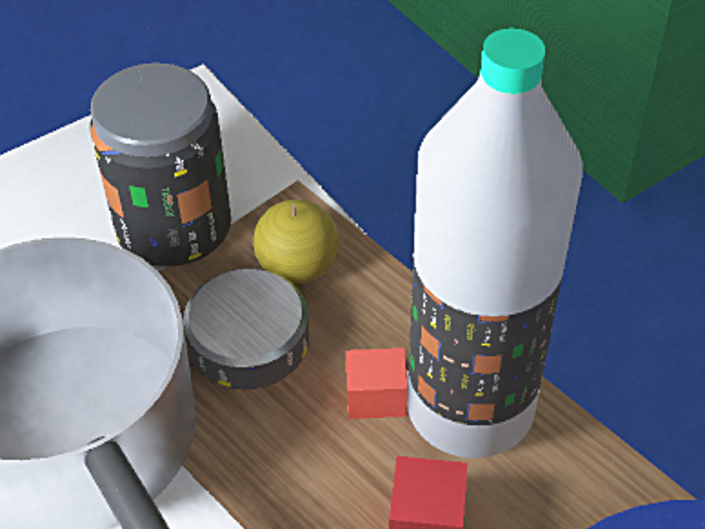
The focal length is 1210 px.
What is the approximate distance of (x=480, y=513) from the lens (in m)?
0.767

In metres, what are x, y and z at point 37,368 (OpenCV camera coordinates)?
(-0.217, 0.071, 0.838)

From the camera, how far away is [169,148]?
0.808 metres

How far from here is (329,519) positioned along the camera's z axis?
0.766 meters

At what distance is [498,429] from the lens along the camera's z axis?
0.770m

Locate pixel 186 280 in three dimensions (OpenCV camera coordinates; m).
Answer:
(-0.122, 0.012, 0.891)

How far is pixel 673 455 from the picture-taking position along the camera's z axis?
6.149 feet

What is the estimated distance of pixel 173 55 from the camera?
97.91 inches

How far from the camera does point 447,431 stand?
0.776m

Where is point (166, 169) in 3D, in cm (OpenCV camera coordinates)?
(-12.5, -6.4, 81.7)

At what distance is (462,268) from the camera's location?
649 mm

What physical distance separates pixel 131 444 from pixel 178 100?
24.4 cm

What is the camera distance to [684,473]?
6.080ft
